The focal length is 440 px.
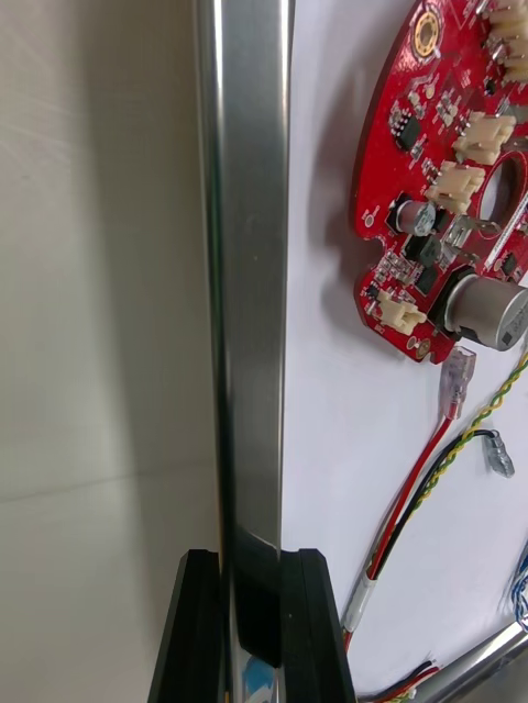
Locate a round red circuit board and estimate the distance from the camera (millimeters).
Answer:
(427, 182), 116 millimeters

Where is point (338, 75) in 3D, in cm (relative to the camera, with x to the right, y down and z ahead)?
(2.1, -7.0, 10.8)

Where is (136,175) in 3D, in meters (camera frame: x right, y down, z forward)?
(-0.028, -0.041, 0.101)

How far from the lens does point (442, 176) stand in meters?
0.116

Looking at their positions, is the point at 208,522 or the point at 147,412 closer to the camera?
the point at 147,412

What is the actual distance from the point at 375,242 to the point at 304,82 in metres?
0.048

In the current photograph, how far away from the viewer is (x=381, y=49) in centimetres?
10.9

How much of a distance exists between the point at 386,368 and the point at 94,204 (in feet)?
0.345

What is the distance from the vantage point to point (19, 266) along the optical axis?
0.100m

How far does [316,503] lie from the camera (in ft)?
0.539

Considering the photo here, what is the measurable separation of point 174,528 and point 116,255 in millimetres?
91

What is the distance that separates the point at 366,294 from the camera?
4.91 inches

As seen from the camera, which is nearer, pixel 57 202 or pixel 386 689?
pixel 57 202

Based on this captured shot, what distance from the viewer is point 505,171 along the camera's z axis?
0.138 m

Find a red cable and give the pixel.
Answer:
(411, 484)

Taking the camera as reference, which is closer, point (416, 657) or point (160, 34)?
point (160, 34)

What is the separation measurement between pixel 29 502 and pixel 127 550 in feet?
0.120

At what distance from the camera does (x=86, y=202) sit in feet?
0.327

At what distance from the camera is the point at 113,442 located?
0.409ft
